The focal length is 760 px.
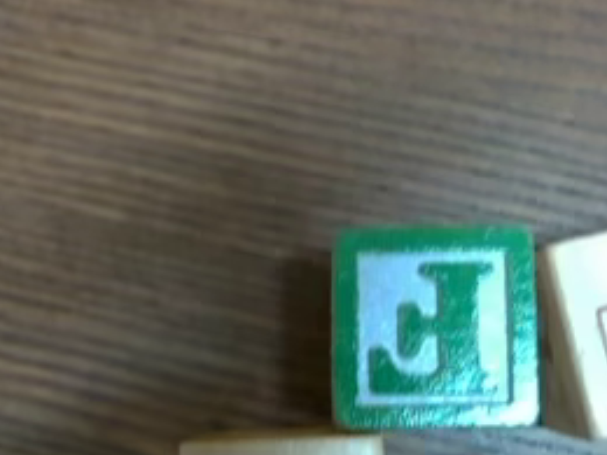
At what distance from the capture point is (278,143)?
150mm

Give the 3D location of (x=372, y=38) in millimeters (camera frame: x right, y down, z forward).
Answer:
(14, -37, 153)

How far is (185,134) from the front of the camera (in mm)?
151

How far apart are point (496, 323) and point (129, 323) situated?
7.0cm

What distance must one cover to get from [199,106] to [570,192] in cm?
7.4

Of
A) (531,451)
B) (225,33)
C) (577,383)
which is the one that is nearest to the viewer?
(577,383)

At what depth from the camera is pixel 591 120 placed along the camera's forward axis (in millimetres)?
147

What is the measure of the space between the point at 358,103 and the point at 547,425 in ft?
0.230

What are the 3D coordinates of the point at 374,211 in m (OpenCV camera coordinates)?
(0.014, -0.003, 0.146)

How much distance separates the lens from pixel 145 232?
14.7 cm

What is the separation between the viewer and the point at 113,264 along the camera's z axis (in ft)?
0.480

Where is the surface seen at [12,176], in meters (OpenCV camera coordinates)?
(-0.055, -0.009, 0.151)

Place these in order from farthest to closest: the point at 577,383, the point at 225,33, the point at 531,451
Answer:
the point at 225,33 > the point at 531,451 > the point at 577,383

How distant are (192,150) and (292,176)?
0.066 feet

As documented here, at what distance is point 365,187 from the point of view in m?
0.147

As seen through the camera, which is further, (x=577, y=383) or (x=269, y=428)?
(x=269, y=428)

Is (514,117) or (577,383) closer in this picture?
(577,383)

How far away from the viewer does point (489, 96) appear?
14.9 centimetres

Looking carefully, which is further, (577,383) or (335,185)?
(335,185)

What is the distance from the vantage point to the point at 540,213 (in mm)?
144

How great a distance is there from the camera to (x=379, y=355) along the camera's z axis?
4.26 inches
